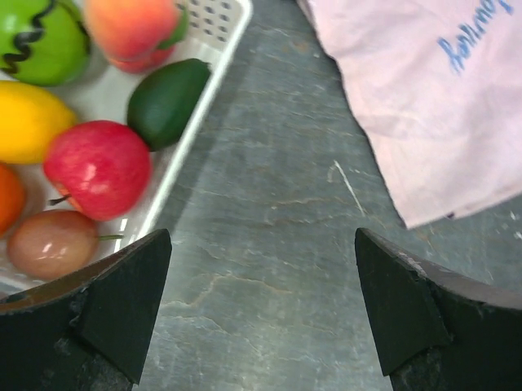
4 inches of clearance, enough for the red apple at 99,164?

Yes.

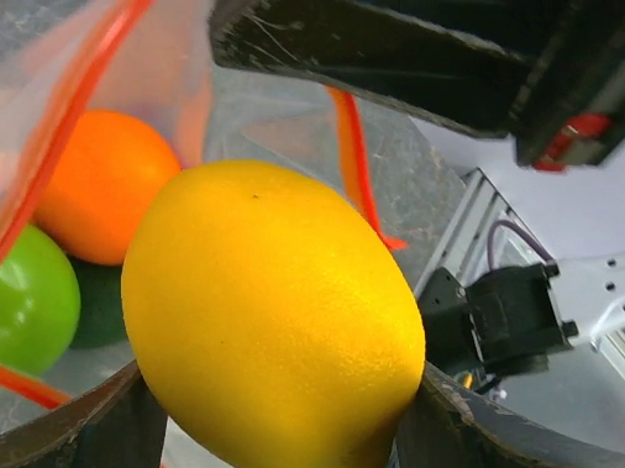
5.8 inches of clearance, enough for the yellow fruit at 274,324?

Yes.

